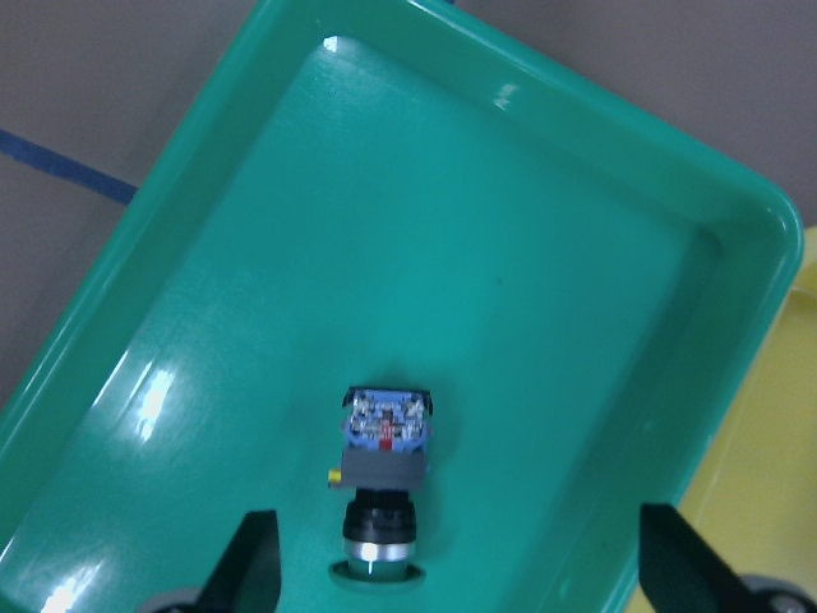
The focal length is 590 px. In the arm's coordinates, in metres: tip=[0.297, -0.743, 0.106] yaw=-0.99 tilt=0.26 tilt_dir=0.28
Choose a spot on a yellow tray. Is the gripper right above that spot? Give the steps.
Yellow tray: at (749, 503)
Going straight down, the gripper lands at: (428, 481)
Gap right in the picture ≈ 0.149 m
Gap up in the picture ≈ -0.019 m
Picture right, in the arm's axes = (cos(yaw), sin(yaw)) = (cos(-0.99), sin(-0.99)) = (0.549, -0.836)
Picture up, in the arm's axes = (-sin(yaw), cos(yaw)) = (0.836, 0.549)
Move = gap right * picture right + gap up * picture up = 0.149 * (0.549, -0.836) + (-0.019) * (0.836, 0.549) = (0.066, -0.135) m
Goal = tip + move = (0.297, -0.743) + (0.066, -0.135) = (0.363, -0.878) m
Distance to move = sqrt(0.066^2 + (-0.135)^2) = 0.150 m
Lined up (within 0.02 m)? 0.150 >= 0.02, so no
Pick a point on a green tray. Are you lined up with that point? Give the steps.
Green tray: at (392, 198)
Going straight down, the gripper lands at: (428, 481)
Gap right in the picture ≈ -0.011 m
Gap up in the picture ≈ 0.120 m
Picture right, in the arm's axes = (cos(yaw), sin(yaw)) = (cos(-0.99), sin(-0.99)) = (0.549, -0.836)
Picture up, in the arm's axes = (-sin(yaw), cos(yaw)) = (0.836, 0.549)
Move = gap right * picture right + gap up * picture up = -0.011 * (0.549, -0.836) + 0.120 * (0.836, 0.549) = (0.094, 0.075) m
Goal = tip + move = (0.297, -0.743) + (0.094, 0.075) = (0.391, -0.668) m
Distance to move = sqrt(0.094^2 + 0.075^2) = 0.120 m
Lined up (within 0.02 m)? 0.120 >= 0.02, so no
